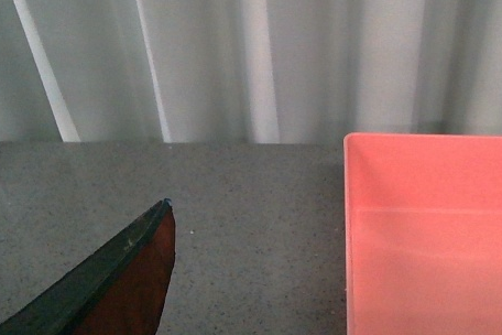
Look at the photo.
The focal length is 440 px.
Prompt: How far do I need to slide sideways to line up with the pink bin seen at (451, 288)?
[1] 128 mm to the left
[2] 128 mm to the right
Response: 2

Prompt: Tell me whether the hand should shift up or down, as the wrist camera sees it, to point at the pink bin.
[1] up
[2] down
Response: 2

Prompt: How far forward along the tool axis does the pink bin sit relative to the gripper's fingertips?
[1] 40 mm
[2] 208 mm
[3] 70 mm
[4] 120 mm
Response: 2

